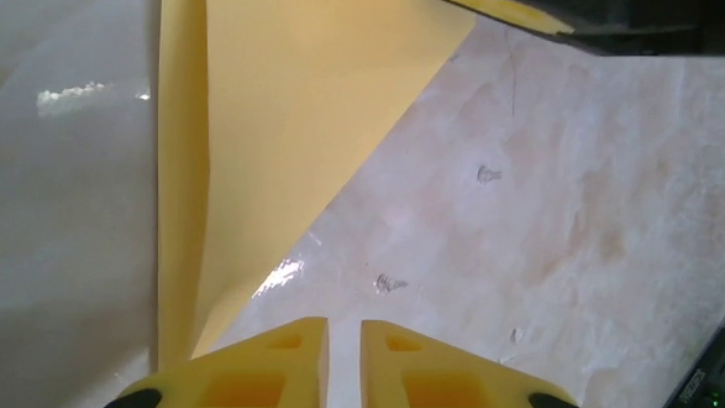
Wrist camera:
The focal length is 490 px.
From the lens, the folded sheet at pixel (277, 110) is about 11.0 cm away.
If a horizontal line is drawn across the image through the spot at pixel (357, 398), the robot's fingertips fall above it.
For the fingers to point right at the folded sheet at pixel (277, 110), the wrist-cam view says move up.
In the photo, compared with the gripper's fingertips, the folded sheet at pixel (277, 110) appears higher.
